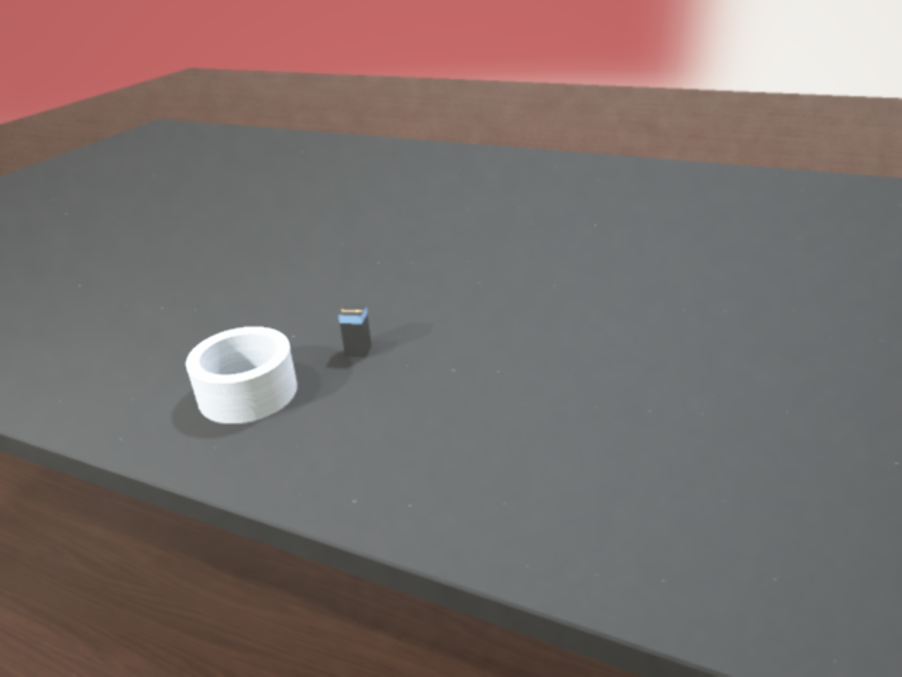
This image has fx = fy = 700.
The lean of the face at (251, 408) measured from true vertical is 0°.
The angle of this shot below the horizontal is 32°.
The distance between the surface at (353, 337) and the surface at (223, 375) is 5.7 inches.
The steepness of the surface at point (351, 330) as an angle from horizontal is 90°.
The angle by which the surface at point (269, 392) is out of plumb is 0°.
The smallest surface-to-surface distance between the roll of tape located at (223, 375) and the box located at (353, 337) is 2.4 inches.
